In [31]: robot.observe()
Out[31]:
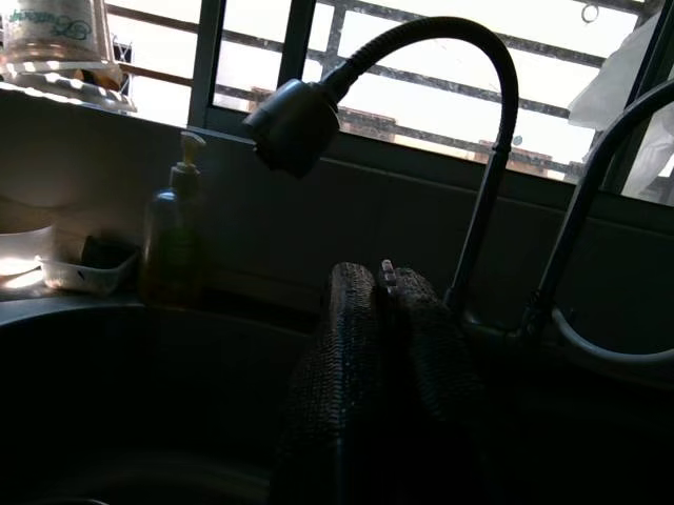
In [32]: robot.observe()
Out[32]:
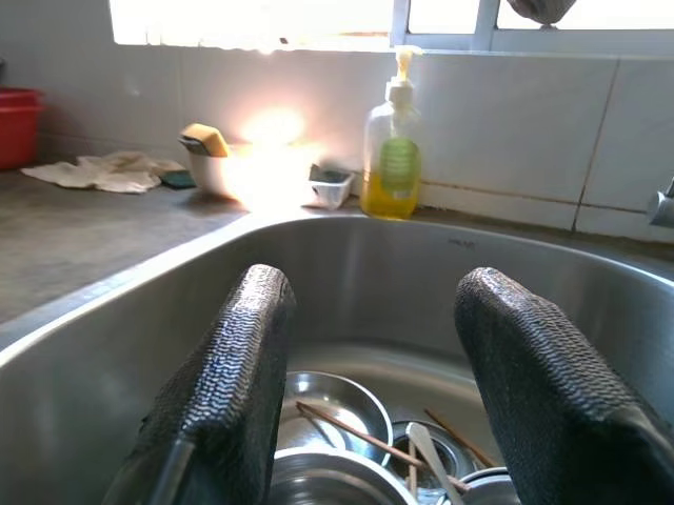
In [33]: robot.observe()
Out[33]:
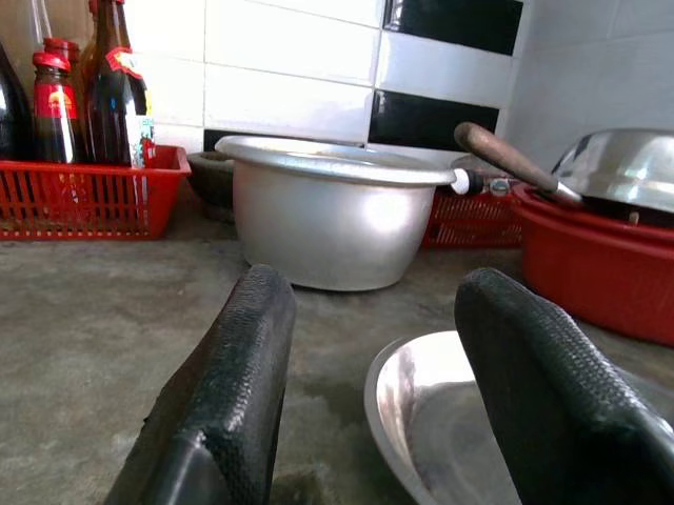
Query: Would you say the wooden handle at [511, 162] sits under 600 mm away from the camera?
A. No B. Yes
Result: B
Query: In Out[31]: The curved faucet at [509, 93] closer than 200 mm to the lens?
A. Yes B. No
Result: B
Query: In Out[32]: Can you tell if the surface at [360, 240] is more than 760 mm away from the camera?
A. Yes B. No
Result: B
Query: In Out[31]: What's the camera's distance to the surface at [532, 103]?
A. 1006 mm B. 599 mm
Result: B
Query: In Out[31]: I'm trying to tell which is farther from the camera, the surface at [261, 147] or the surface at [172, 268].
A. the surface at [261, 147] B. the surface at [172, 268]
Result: B
